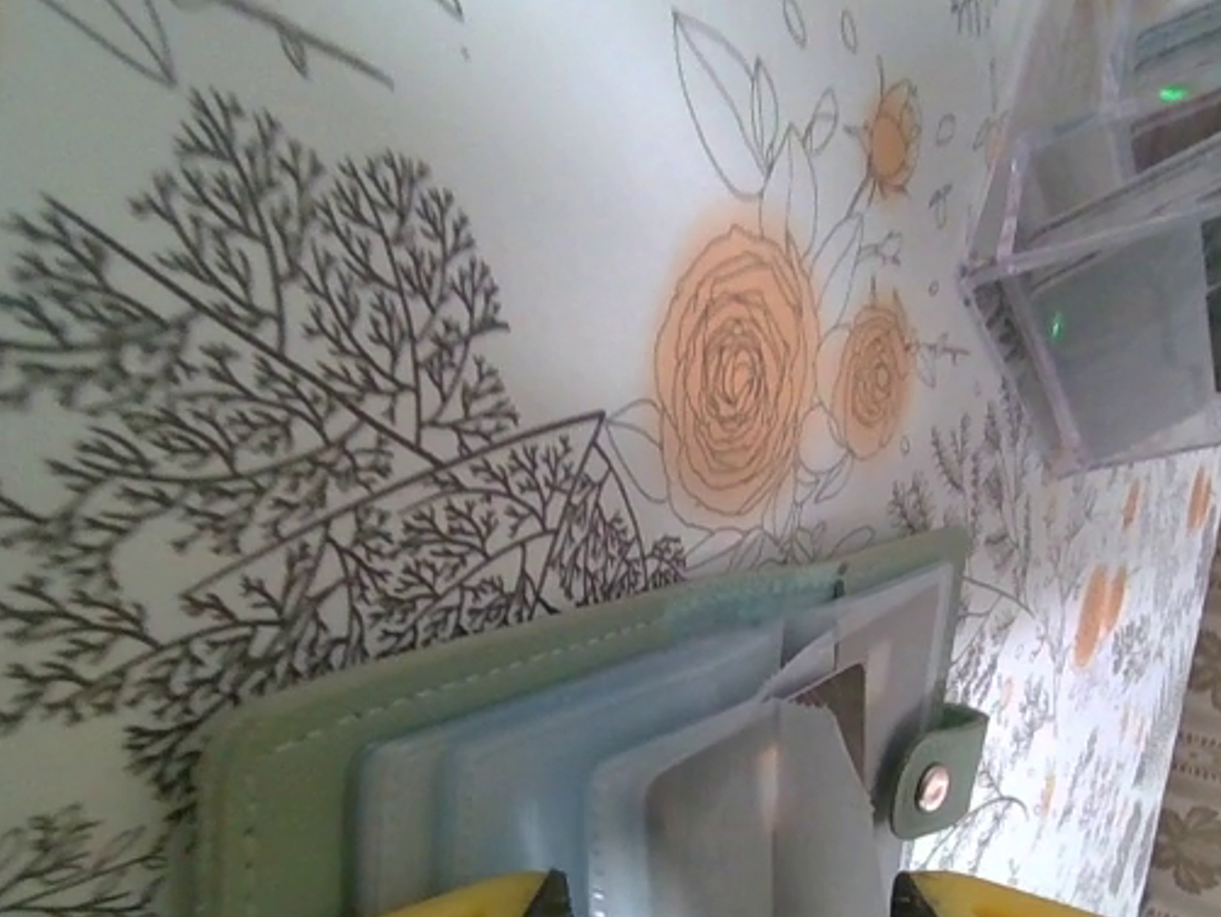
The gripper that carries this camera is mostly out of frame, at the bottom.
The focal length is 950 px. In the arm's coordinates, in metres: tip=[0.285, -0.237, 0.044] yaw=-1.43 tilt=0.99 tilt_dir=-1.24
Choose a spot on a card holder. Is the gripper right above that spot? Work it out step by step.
Card holder: pixel (276, 864)
Spot straight below the gripper: (629, 873)
Offset right in the picture ~ -0.030 m
Offset up in the picture ~ 0.013 m
Picture right, in the arm's axes = (cos(yaw), sin(yaw)) = (cos(-1.43), sin(-1.43)) = (0.140, -0.990)
Picture up, in the arm's axes = (-sin(yaw), cos(yaw)) = (0.990, 0.140)
Move = offset right * picture right + offset up * picture up = -0.030 * (0.140, -0.990) + 0.013 * (0.990, 0.140) = (0.009, 0.032) m
Goal = tip + move = (0.285, -0.237) + (0.009, 0.032) = (0.294, -0.205) m
Length of the move = sqrt(0.009**2 + 0.032**2) = 0.033 m
Lined up (within 0.02 m)? 0.033 >= 0.02, so no
